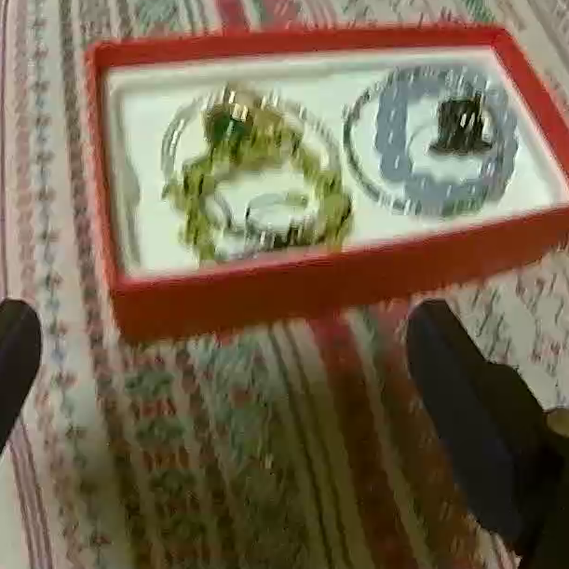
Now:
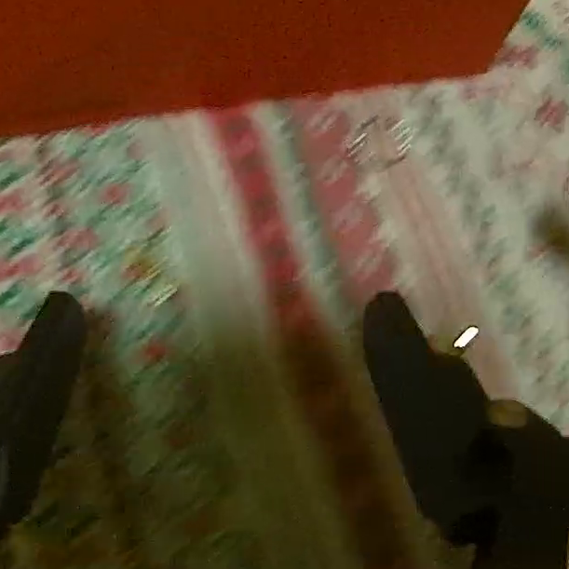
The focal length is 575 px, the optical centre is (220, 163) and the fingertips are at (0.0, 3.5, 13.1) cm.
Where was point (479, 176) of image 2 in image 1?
[521, 360]
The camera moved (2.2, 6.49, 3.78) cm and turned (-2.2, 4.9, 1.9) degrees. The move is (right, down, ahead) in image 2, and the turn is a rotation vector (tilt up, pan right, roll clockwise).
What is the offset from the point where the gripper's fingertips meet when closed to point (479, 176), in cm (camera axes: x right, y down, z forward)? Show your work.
In image 1: (521, 360)
Lens distortion: too large to triangulate
Depth by eye ≈ 17.3 cm
Right of the camera ≈ 8.4 cm
Down from the camera ≈ 0.4 cm
From the fingertips = (right, down, depth) - fingertips = (8.4, 0.4, 17.3) - (0.0, 3.5, 13.1) = (8.4, -3.1, 4.2) cm
If I closed now, would that point be between the fingertips? no
